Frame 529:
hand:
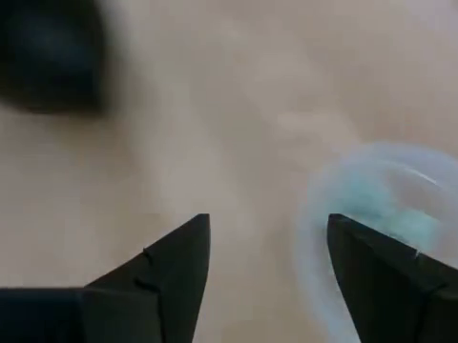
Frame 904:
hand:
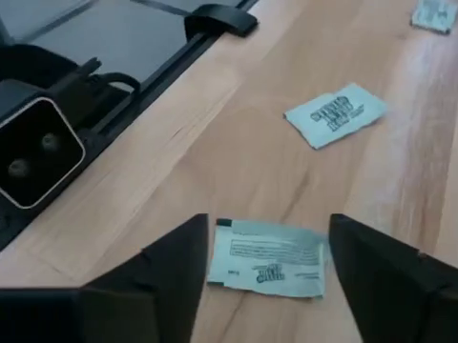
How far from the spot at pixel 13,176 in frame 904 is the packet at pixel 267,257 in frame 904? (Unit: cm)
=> That's roughly 11.9 cm.
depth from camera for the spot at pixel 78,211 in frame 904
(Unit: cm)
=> Close to 15.9 cm.
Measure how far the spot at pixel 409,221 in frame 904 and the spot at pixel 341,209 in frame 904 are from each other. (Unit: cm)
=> It's about 3.4 cm.
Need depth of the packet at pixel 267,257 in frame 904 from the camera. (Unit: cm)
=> The depth is 14.1 cm.
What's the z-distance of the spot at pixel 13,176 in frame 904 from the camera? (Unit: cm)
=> The spot at pixel 13,176 in frame 904 sits about 13.8 cm away.
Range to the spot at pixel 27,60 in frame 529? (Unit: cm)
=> Roughly 15.1 cm from the viewpoint.
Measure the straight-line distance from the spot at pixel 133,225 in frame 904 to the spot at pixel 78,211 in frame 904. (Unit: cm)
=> Looks like 3.0 cm.
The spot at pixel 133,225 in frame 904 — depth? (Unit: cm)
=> It's about 15.4 cm away.
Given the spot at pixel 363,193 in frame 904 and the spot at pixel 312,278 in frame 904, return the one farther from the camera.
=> It would be the spot at pixel 363,193 in frame 904.
